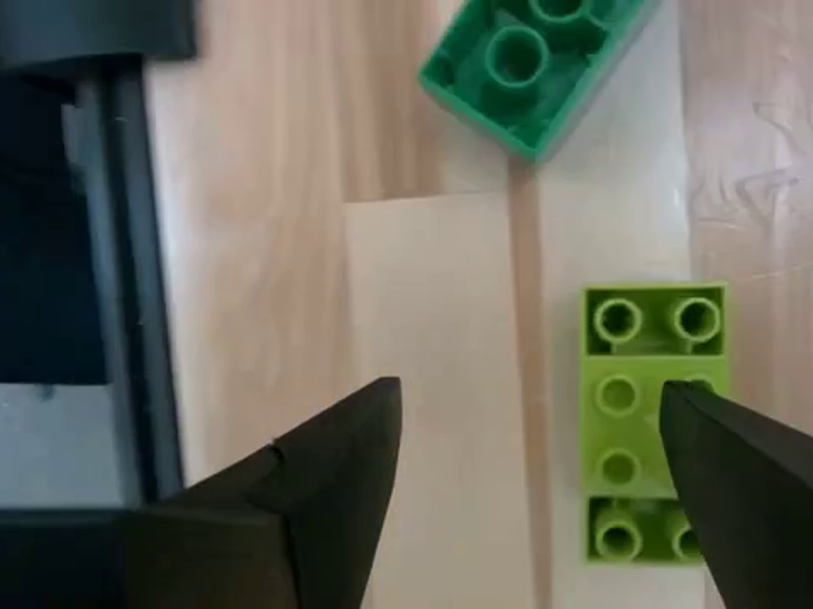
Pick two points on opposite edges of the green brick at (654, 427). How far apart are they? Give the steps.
Real size ≈ 6.1 cm
Edge pixels: (654, 285), (654, 562)
Size in pixels = 562 − 285 = 277 px
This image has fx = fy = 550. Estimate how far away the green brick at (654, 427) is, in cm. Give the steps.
Distance = focal length × real size ÷ size in pixels = 550 × 6.1 ÷ 277 = 12.1 cm
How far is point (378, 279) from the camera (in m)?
0.147
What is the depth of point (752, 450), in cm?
7.5
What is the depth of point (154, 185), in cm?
15.4
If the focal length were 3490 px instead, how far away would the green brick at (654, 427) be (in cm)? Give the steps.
Distance = focal length × real size ÷ size in pixels = 3490 × 6.1 ÷ 277 = 76.9 cm
